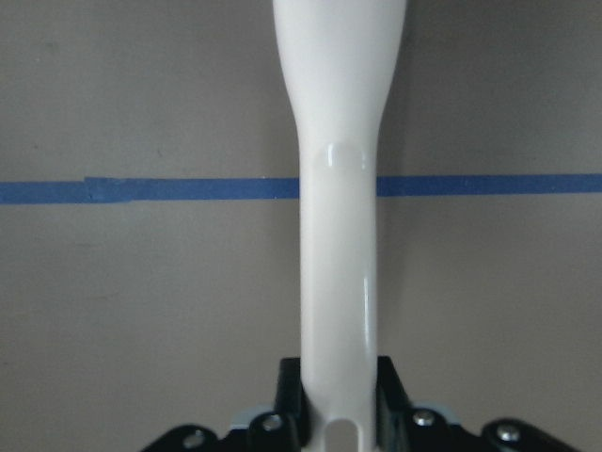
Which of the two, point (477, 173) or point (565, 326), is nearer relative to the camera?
point (477, 173)

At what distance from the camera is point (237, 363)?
8.89 inches

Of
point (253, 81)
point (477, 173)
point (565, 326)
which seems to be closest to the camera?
point (253, 81)

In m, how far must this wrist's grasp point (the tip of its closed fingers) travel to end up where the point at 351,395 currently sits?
0.03

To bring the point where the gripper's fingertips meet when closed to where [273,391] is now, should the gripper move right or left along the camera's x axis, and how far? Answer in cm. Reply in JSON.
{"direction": "left", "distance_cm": 2.9}

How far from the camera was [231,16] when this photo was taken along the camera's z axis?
16.8 centimetres

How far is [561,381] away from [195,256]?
0.752 feet

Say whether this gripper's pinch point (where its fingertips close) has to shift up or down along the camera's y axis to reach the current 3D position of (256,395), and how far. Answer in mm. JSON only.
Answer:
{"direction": "down", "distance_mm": 33}

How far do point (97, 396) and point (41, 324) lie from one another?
0.158 feet

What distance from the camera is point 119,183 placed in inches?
7.29

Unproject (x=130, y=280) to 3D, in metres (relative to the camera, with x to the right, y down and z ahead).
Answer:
(-0.082, 0.027, 0.202)

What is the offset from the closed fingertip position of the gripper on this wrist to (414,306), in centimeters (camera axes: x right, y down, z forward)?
(4.6, -1.6, 6.8)

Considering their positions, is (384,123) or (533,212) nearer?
(384,123)

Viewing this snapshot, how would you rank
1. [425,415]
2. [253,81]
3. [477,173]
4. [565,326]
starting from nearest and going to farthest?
[425,415] < [253,81] < [477,173] < [565,326]

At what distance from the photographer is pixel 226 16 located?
0.550 ft

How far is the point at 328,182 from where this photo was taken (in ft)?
0.42

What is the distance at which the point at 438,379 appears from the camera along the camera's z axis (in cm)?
24.8

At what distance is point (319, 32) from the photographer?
12.6 cm

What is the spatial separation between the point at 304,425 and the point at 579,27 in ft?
0.65

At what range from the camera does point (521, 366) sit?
253 millimetres

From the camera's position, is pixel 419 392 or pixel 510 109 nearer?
pixel 510 109

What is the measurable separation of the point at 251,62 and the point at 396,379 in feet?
0.43

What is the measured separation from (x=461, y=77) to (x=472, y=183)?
0.05m

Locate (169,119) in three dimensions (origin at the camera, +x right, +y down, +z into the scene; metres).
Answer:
(-0.056, -0.043, 0.179)

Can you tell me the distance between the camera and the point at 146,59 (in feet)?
0.56

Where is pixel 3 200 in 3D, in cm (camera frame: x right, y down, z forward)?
(-12.7, -1.0, 18.1)
